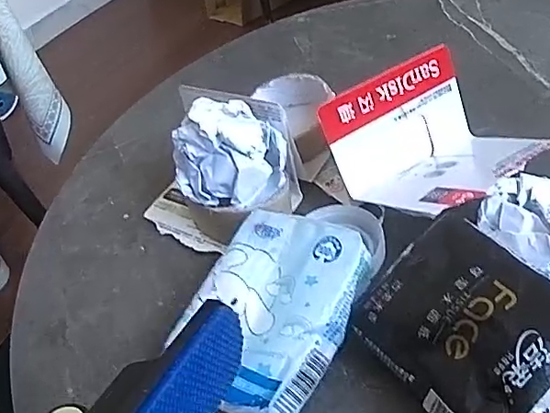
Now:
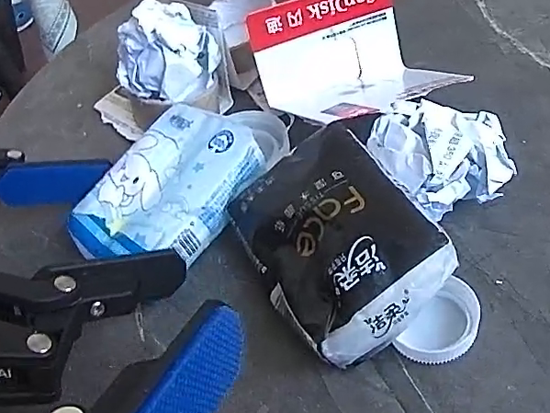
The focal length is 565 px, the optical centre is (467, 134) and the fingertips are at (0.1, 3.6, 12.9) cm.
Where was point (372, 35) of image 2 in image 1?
[440, 109]
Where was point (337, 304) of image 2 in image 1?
[509, 401]
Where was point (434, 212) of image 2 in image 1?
out of view
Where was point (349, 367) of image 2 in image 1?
out of view
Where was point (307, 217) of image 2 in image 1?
[456, 320]
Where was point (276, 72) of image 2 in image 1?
[354, 162]
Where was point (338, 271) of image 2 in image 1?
[507, 370]
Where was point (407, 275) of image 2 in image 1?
out of view
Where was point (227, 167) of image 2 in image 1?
[343, 277]
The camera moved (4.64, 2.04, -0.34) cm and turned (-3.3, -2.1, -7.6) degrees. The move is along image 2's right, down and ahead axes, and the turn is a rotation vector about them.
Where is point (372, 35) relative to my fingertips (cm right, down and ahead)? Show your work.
In image 1: (440, 109)
Lens distortion: small
Corrected for the turn = (440, 109) rotated by (3.3, 2.1, 7.6) degrees = (466, 74)
Shift in x = 466 − 372 = 94 px
Pixels from centre = 466 − 467 = -1 px
Depth = (focal length × move right − pixels from centre × move ahead) ÷ shift = (565 × 4.64 − (-1) × (-0.34)) ÷ 94 = (2621.6 − 0.34) ÷ 94 = 2621.26 ÷ 94 = 27.9 cm
Right of the camera ≈ -4.8 cm
Down from the camera ≈ -5.0 cm
From the fingertips = (right, down, depth) − fingertips = (-4.8, -5.0, 27.9) − (0.1, 3.6, 12.9) = (-4.9, -8.6, 15.0) cm
If I closed now, would that point be between the fingertips? no
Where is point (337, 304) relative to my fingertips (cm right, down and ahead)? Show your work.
In image 1: (509, 401)
Lens distortion: large, but it has little effect on this depth
Corrected for the turn = (509, 401) rotated by (3.3, 2.1, 7.6) degrees = (496, 367)
Shift in x = 496 − 337 = 159 px
Pixels from centre = 496 − 467 = 29 px
Depth = (focal length × move right − pixels from centre × move ahead) ÷ shift = (565 × 4.64 − 29 × (-0.34)) ÷ 159 = (2621.6 − (-9.86)) ÷ 159 = 2631.46 ÷ 159 = 16.6 cm
Right of the camera ≈ -4.0 cm
Down from the camera ≈ 5.2 cm
From the fingertips = (right, down, depth) − fingertips = (-4.0, 5.2, 16.6) − (0.1, 3.6, 12.9) = (-4.1, 1.6, 3.7) cm
If I closed now, would that point be between the fingertips? no
